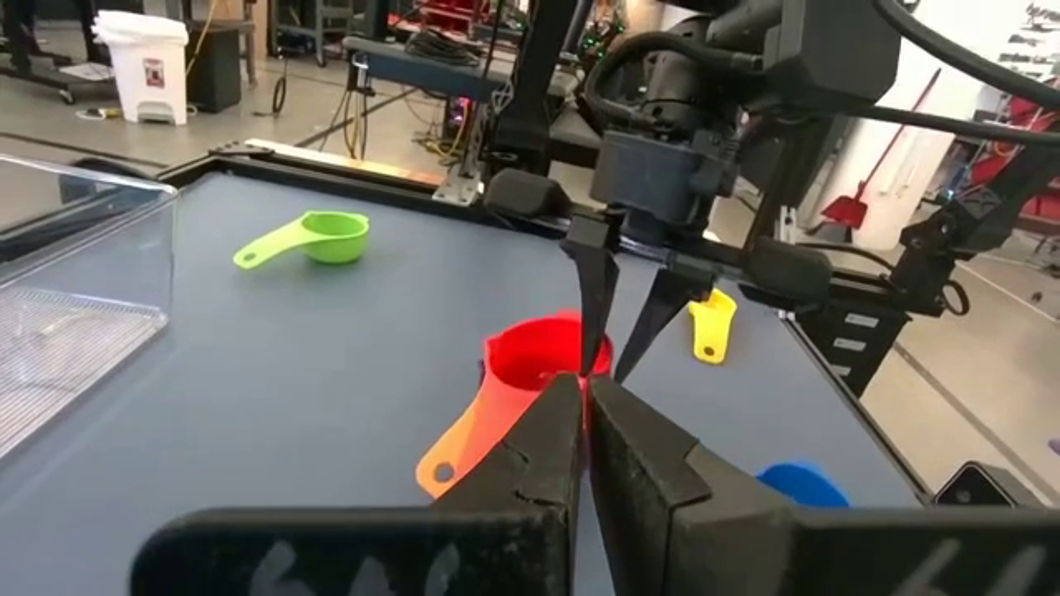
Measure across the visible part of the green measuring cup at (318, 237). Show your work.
Real size ≈ 10.1 cm
Edges: (253, 241), (367, 235)
Size in pixels = √((367 - 253)² + (241 - 235)²) = 114 px
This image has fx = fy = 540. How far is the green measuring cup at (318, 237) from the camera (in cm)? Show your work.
Distance = focal length · real size / size in pixels = 540 · 10.1 / 114 = 47.8 cm
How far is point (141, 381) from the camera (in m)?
0.34
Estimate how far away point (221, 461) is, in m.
0.31
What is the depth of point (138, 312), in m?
0.36
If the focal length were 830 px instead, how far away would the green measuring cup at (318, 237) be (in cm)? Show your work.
Distance = focal length · real size / size in pixels = 830 · 10.1 / 114 = 73.5 cm
